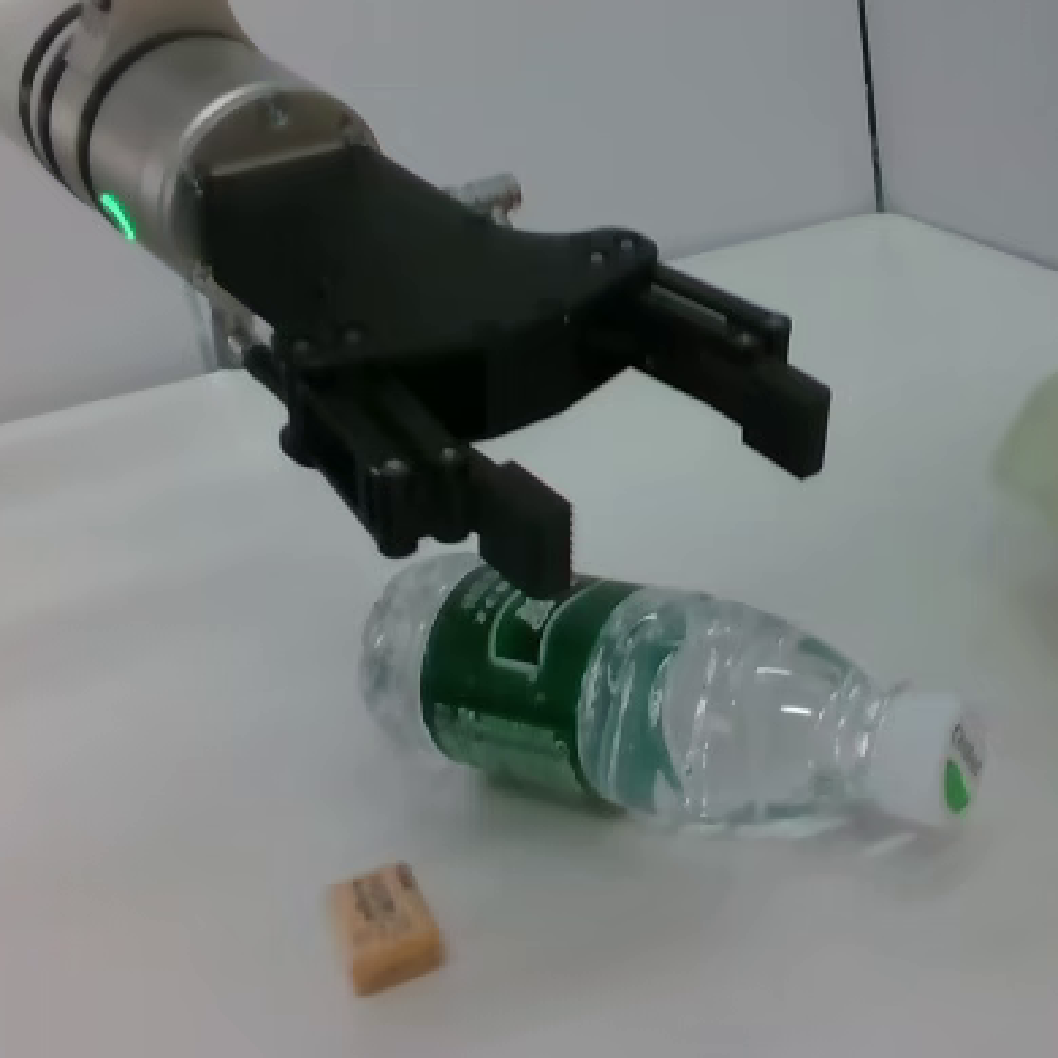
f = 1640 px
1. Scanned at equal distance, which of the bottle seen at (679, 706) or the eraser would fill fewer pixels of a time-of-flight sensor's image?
the eraser
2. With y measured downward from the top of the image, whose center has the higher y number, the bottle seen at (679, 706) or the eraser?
the eraser
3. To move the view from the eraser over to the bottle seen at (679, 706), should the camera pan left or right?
right
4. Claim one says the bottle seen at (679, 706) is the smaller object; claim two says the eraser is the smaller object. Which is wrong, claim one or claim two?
claim one
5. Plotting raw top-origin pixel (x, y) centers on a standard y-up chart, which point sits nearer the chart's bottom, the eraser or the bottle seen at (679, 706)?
the bottle
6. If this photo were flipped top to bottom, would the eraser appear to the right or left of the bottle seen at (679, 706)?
left
